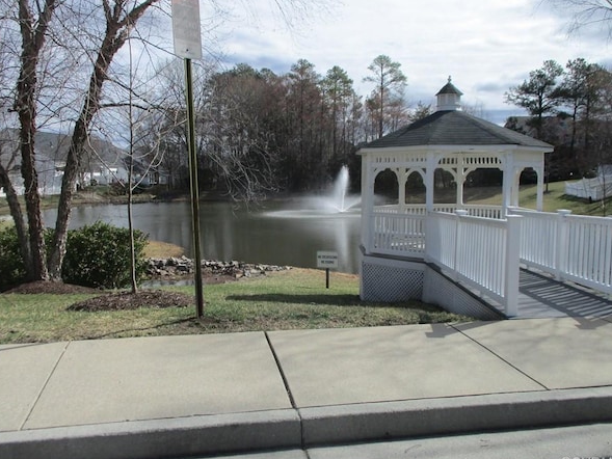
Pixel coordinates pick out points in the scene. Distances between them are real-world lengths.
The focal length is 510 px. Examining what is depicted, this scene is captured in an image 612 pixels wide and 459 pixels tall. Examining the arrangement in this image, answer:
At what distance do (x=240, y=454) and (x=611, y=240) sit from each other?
5.44m

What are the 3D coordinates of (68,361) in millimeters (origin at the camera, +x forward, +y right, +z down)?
(4358, -2060, 1147)

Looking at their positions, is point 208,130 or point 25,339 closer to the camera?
point 25,339

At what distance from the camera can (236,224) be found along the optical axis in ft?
111

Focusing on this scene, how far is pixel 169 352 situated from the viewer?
15.1 ft

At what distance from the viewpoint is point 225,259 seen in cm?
2120

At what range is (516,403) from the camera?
3.62 metres

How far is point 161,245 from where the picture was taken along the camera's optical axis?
24564 mm

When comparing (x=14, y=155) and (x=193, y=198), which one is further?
(x=14, y=155)

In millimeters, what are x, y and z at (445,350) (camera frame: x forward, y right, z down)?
(4740, 1300, 1130)

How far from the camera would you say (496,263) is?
6290 mm

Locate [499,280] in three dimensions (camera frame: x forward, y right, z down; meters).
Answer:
(6.22, 2.37, 0.63)

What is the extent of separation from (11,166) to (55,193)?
30.6ft

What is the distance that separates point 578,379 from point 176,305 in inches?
194

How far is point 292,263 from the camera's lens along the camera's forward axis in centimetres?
2008

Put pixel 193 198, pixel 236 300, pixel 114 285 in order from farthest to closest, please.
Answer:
pixel 114 285 → pixel 236 300 → pixel 193 198

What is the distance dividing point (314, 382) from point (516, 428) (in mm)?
1479

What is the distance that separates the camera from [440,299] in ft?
27.9

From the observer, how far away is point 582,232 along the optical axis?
7028 mm

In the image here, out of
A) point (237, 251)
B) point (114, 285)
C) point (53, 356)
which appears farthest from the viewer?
point (237, 251)

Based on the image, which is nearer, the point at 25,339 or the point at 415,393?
the point at 415,393

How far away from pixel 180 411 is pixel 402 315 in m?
3.43

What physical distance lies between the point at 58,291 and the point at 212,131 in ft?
13.5
